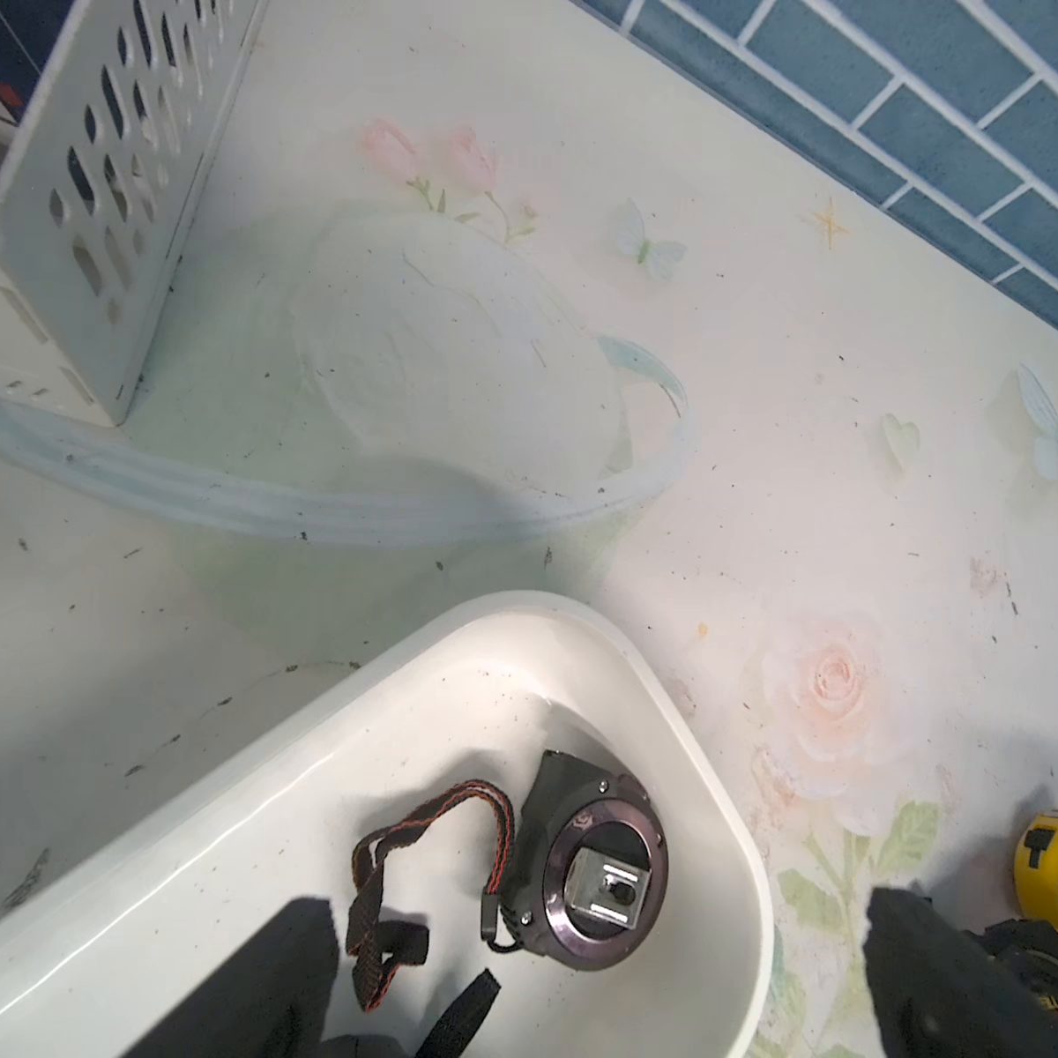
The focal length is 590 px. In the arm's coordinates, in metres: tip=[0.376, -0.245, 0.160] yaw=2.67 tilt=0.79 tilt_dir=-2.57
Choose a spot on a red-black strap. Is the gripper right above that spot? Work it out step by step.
Red-black strap: at (384, 945)
Going straight down, the gripper lands at: (423, 782)
Error right in the image ~ -0.011 m
Error up in the image ~ -0.048 m
Image right, in the arm's axes = (cos(yaw), sin(yaw)) = (cos(2.67), sin(2.67)) = (-0.891, 0.454)
Image up, in the arm's axes = (-sin(yaw), cos(yaw)) = (-0.454, -0.891)
Move = error right * image right + error up * image up = -0.011 * (-0.891, 0.454) + (-0.048) * (-0.454, -0.891) = (0.032, 0.038) m
Target = tip + move = (0.376, -0.245) + (0.032, 0.038) = (0.408, -0.207) m
Distance to move = sqrt(0.032**2 + 0.038**2) = 0.050 m
Lined up (within 0.02 m)? 0.050 >= 0.02, so no
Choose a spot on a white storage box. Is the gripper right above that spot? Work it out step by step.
White storage box: at (14, 299)
Going straight down, the gripper lands at: (423, 782)
Error right in the image ~ -0.114 m
Error up in the image ~ 0.118 m
Image right, in the arm's axes = (cos(yaw), sin(yaw)) = (cos(2.67), sin(2.67)) = (-0.891, 0.454)
Image up, in the arm's axes = (-sin(yaw), cos(yaw)) = (-0.454, -0.891)
Move = error right * image right + error up * image up = -0.114 * (-0.891, 0.454) + 0.118 * (-0.454, -0.891) = (0.048, -0.157) m
Target = tip + move = (0.376, -0.245) + (0.048, -0.157) = (0.424, -0.402) m
Distance to move = sqrt(0.048**2 + (-0.157)**2) = 0.164 m
Lined up (within 0.02 m)? 0.164 >= 0.02, so no
